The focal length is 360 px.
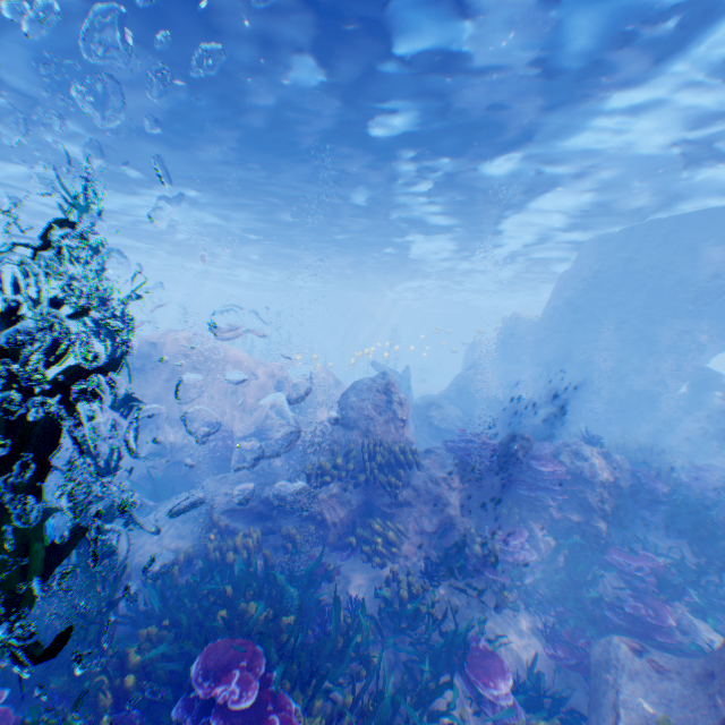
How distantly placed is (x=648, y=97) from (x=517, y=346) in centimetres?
1727

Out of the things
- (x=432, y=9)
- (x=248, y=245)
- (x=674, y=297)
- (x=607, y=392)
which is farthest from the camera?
(x=248, y=245)

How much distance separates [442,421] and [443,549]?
10859mm

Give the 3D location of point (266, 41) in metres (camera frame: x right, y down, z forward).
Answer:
(-2.30, -7.71, 8.70)

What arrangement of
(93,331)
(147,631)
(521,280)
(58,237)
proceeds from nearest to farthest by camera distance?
1. (58,237)
2. (93,331)
3. (147,631)
4. (521,280)

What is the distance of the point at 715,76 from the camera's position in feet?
29.4

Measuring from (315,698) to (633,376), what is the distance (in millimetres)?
20765

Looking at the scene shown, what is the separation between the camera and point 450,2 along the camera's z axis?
7.46m

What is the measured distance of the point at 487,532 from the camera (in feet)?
28.4

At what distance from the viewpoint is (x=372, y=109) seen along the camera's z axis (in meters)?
11.0

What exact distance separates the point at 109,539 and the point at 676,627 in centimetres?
1022

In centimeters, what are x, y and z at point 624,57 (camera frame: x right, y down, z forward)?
(618, -720, 855)

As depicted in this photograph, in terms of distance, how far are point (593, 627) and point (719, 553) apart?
3.80 m

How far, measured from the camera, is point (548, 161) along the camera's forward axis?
13375 mm

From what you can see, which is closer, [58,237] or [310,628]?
[58,237]

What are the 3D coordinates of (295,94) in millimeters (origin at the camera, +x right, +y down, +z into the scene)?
(-1960, -7789, 10539)

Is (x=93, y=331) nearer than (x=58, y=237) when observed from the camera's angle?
No

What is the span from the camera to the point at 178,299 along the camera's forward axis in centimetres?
7975

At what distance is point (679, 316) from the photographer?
18.0 meters

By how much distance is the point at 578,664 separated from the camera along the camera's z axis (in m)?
6.82

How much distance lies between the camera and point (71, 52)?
943 centimetres

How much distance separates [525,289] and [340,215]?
28.2m

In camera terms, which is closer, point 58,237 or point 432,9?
point 58,237
